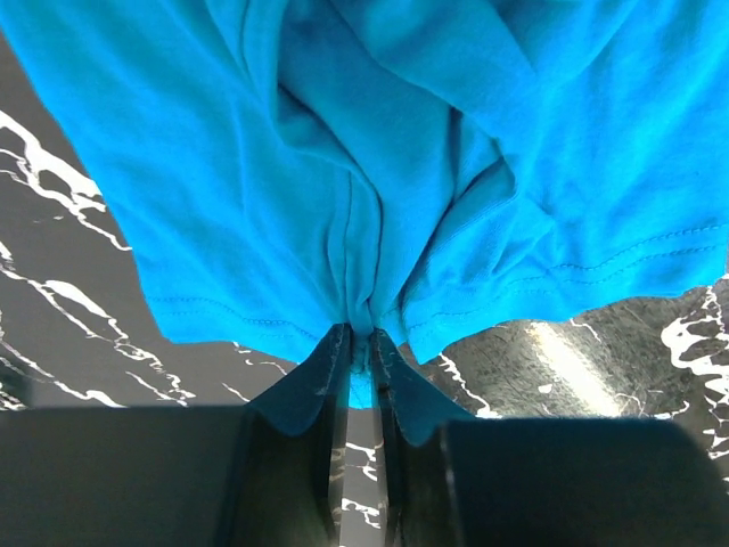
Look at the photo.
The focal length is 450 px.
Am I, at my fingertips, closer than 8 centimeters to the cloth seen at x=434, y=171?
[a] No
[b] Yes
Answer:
[b] Yes
